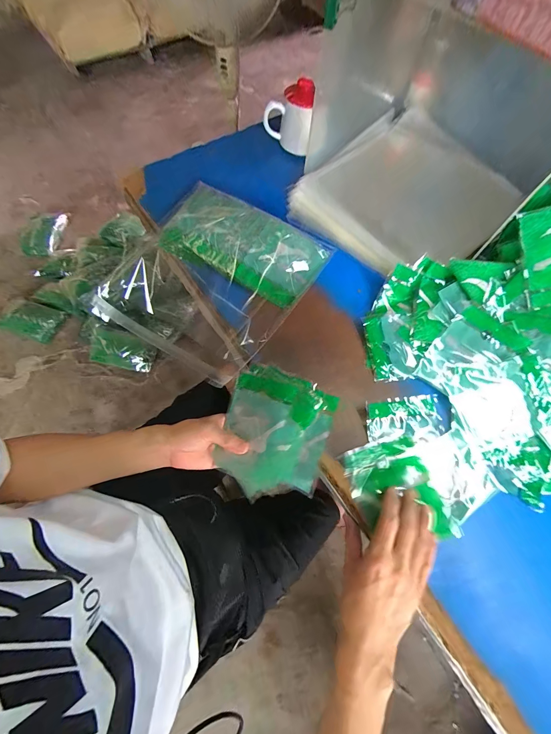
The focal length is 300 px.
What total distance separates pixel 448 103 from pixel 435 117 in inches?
1.14

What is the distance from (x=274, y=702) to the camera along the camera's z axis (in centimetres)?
82.9

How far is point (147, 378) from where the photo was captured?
4.049 ft

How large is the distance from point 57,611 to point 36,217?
191.9 centimetres

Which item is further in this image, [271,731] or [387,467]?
[271,731]

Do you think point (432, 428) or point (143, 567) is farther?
point (432, 428)

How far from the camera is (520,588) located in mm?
357

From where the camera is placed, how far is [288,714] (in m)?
0.822

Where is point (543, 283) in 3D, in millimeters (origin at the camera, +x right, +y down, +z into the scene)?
(372, -117, 412)

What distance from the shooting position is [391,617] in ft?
0.996

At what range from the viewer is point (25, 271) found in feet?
4.688

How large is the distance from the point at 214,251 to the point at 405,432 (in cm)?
42.1

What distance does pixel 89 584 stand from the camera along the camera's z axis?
272mm

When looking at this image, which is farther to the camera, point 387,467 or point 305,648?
point 305,648

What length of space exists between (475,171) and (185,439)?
30.89 inches

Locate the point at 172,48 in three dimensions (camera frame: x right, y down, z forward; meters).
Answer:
(-0.649, -2.014, 1.876)

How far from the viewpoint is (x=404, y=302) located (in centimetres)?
49.3

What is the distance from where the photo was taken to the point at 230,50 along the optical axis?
3.031ft

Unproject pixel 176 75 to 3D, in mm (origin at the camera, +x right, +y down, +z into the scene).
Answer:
(-583, -1724, 1754)

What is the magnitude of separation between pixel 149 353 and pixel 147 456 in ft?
2.849

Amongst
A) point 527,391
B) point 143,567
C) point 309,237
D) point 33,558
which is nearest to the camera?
point 33,558

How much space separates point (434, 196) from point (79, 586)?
0.903m

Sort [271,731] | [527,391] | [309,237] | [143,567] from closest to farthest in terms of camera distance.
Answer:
[143,567] < [527,391] < [309,237] < [271,731]
